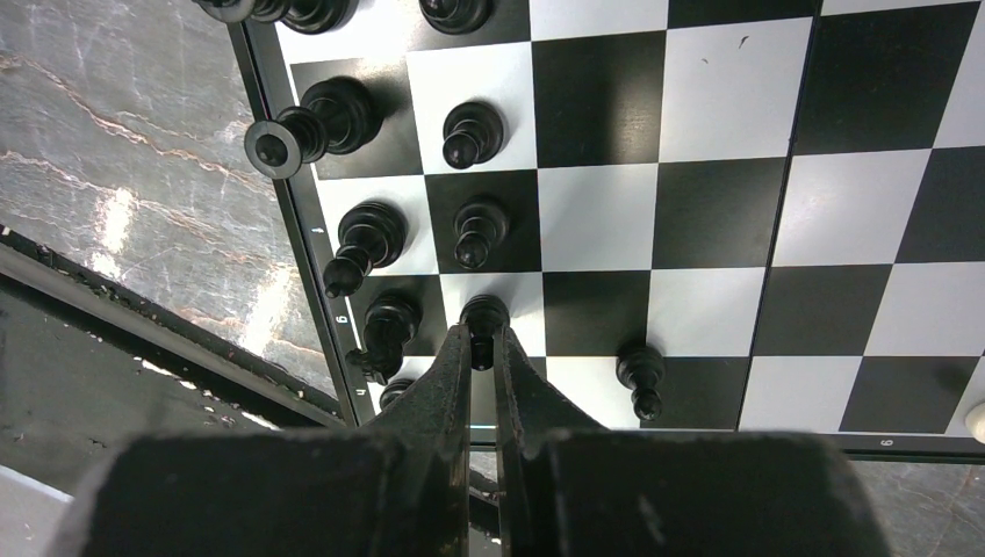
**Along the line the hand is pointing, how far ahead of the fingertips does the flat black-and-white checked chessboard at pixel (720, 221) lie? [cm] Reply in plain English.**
The forward distance from the fingertips along the gripper's pointing direction to the flat black-and-white checked chessboard at pixel (720, 221) is 1.7 centimetres.

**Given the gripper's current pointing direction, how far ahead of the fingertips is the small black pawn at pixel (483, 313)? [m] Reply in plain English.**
Along the tool axis, the small black pawn at pixel (483, 313) sits beyond the tool tip by 0.009 metres.

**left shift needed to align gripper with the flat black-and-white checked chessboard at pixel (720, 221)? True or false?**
False

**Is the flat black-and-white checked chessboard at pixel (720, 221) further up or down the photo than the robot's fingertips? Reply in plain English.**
In the photo, the flat black-and-white checked chessboard at pixel (720, 221) appears further up.

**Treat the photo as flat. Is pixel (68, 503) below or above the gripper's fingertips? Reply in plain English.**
Pixel (68, 503) appears below the gripper's fingertips in the photo.

